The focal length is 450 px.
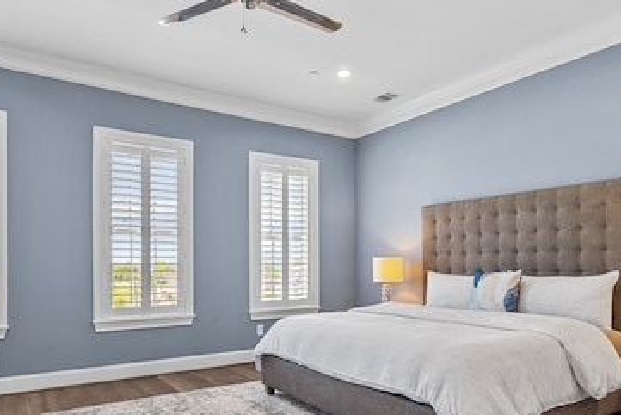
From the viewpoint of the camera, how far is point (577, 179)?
399 centimetres

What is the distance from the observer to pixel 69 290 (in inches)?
157

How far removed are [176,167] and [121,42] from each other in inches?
50.4

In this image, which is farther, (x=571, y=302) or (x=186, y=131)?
(x=186, y=131)

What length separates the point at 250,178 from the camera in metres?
5.26

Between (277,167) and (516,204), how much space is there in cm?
262

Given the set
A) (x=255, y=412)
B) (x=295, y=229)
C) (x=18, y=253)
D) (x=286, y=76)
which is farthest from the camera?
(x=295, y=229)

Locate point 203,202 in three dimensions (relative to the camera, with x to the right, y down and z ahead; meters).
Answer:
(-1.17, -0.03, 4.88)

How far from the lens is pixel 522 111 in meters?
4.47

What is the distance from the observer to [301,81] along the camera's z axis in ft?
15.9

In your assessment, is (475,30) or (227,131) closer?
(475,30)

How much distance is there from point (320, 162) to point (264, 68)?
1.73 metres

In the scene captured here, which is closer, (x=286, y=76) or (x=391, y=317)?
(x=391, y=317)

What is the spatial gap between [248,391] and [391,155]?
11.0 ft

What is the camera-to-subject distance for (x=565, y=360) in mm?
2664

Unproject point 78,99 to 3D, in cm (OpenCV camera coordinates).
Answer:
(-218, -98, 428)

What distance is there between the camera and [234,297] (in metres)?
4.98

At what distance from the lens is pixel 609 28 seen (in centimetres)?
385

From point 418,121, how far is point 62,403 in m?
4.61

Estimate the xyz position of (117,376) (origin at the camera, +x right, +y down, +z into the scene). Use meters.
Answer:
(-1.88, 1.64, 4.11)

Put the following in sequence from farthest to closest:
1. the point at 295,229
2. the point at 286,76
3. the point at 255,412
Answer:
the point at 295,229
the point at 286,76
the point at 255,412

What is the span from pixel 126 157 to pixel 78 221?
0.78 meters

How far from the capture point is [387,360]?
2.56 meters
